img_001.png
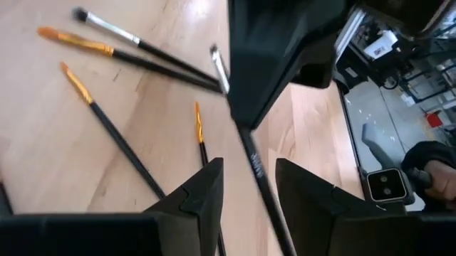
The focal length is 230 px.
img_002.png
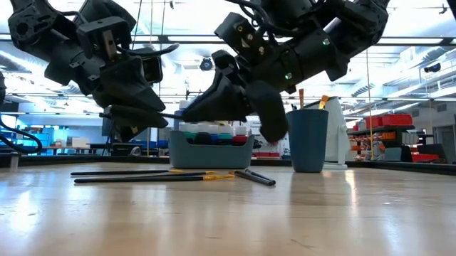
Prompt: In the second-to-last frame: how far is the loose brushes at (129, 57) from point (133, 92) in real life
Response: 32 mm

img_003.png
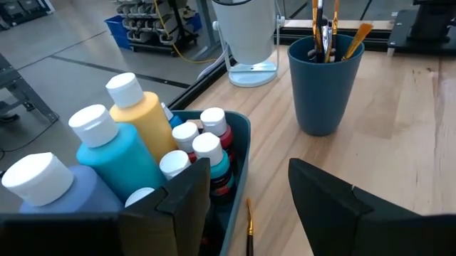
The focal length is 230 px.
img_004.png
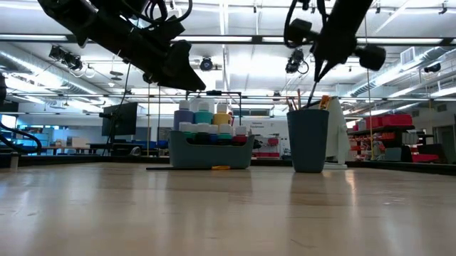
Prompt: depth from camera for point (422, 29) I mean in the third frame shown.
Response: 431 mm

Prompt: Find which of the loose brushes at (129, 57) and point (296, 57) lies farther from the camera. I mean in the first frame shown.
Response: the loose brushes at (129, 57)

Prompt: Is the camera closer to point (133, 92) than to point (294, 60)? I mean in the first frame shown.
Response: no

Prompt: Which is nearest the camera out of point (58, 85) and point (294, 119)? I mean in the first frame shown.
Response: point (58, 85)

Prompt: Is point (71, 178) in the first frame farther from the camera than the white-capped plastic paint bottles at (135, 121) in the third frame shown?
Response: no

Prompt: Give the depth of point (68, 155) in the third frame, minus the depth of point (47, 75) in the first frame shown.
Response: 1631 mm

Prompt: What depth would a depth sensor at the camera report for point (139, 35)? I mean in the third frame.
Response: 3012 mm

